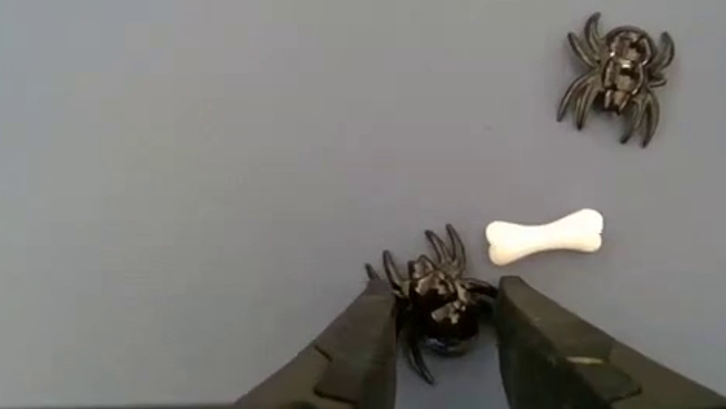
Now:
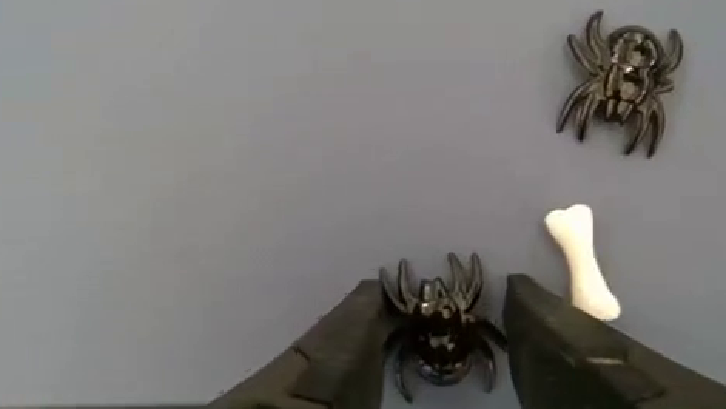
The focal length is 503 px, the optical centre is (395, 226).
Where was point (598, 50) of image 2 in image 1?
[597, 46]
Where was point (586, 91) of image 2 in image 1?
[585, 83]
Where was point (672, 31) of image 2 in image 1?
[664, 34]
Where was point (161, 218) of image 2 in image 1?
[169, 193]
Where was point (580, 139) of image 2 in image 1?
[579, 127]
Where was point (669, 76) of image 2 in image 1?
[662, 71]
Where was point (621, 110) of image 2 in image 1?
[618, 100]
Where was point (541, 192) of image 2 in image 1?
[542, 176]
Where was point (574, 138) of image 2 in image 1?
[573, 126]
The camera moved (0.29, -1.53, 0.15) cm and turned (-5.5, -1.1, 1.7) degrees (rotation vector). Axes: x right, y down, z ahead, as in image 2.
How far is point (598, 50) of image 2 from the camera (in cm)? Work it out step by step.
Same point in image 1: (597, 46)
Lens distortion: small
Corrected for the turn = (597, 46) rotated by (5.5, 1.1, -1.7) degrees = (610, -19)
Disparity in y = -19 − 50 = -69 px
Pixels from centre = -19 − 226 = -245 px
Depth = (focal length × move down − pixels from centre × move ahead) ÷ disparity = (503 × (-1.53) − (-245) × 0.15) ÷ (-69) = (-769.59 − (-36.75)) ÷ (-69) = -732.84 ÷ (-69) = 10.6 cm
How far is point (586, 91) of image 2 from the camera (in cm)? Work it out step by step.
Same point in image 1: (585, 83)
Lens distortion: small
Corrected for the turn = (585, 83) rotated by (5.5, 1.1, -1.7) degrees = (597, 22)
Disparity in y = 22 − 91 = -69 px
Pixels from centre = 22 − 226 = -204 px
Depth = (focal length × move down − pixels from centre × move ahead) ÷ disparity = (503 × (-1.53) − (-204) × 0.15) ÷ (-69) = (-769.59 − (-30.6)) ÷ (-69) = -738.99 ÷ (-69) = 10.7 cm
